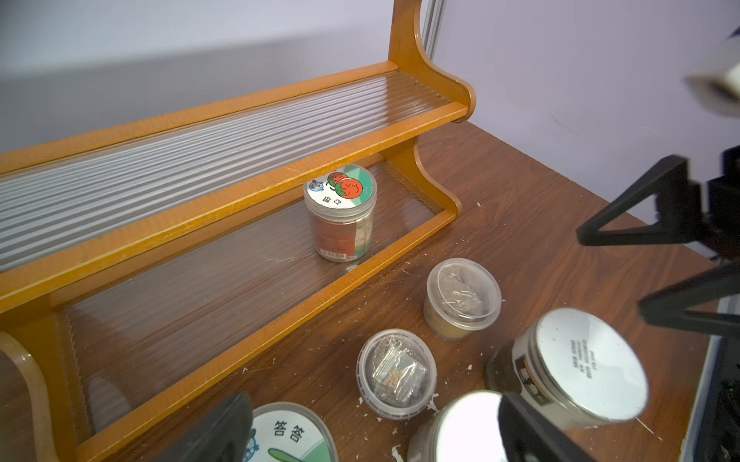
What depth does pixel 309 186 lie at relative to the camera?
286 mm

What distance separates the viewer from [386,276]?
1.149 ft

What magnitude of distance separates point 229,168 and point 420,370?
0.229 meters

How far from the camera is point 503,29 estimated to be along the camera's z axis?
0.529 metres

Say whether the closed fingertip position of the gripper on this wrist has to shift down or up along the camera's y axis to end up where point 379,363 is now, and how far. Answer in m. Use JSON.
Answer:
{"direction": "down", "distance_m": 0.048}

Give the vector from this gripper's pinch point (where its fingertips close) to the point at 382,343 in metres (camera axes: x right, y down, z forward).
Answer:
(0.011, 0.034, 0.142)

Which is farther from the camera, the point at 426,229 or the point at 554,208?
the point at 554,208

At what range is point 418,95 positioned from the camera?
0.315 meters

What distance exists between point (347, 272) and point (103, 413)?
0.258 m

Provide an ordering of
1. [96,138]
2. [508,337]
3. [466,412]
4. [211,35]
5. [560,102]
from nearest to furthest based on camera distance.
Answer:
[466,412]
[96,138]
[508,337]
[211,35]
[560,102]

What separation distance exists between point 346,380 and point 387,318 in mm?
81

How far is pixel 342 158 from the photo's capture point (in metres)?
0.228

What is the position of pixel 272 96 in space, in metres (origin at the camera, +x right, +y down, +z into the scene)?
(-0.106, -0.151, 0.284)

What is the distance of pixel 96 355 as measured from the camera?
262mm

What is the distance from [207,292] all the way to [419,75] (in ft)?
1.199

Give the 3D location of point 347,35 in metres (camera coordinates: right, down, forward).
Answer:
(-0.046, -0.408, 0.541)

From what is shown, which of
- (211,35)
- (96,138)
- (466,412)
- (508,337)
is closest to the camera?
(466,412)

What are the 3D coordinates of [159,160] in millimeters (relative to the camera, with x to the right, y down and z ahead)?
(-176, -66, 217)

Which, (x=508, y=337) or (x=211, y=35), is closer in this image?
(x=508, y=337)

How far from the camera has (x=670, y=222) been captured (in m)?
0.204

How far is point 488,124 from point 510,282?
431 millimetres

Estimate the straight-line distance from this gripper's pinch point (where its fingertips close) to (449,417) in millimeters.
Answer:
114

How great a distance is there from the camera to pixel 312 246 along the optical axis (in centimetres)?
36.4

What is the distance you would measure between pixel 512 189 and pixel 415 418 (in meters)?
0.408

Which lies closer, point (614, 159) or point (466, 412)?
point (466, 412)

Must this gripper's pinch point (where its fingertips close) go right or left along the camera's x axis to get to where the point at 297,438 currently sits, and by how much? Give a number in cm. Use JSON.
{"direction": "left", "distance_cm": 4.8}

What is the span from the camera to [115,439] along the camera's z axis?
21.4 cm
